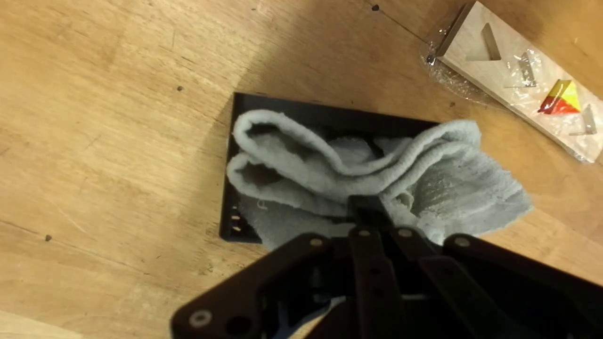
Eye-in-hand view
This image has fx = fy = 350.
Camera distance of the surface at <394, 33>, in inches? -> 12.1 in from the camera.
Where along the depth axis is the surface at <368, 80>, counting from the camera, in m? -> The depth is 0.313 m.
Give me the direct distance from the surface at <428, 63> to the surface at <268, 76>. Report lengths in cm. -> Close to 14.8 cm.
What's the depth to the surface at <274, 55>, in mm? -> Estimated at 293 mm.
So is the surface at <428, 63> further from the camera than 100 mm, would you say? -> Yes.
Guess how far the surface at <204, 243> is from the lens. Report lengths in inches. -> The depth is 12.6 in.
